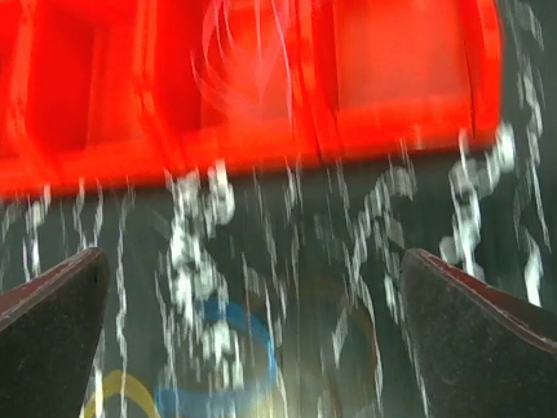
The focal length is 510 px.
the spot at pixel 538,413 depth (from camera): 80 millimetres
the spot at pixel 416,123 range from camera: 345 millimetres
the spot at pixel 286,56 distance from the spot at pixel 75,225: 258 millimetres
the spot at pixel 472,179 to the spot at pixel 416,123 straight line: 60 millimetres
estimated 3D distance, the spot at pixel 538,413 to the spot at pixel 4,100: 557 millimetres
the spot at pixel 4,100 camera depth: 509 millimetres
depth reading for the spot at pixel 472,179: 364 millimetres
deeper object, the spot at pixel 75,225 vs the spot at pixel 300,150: the spot at pixel 75,225
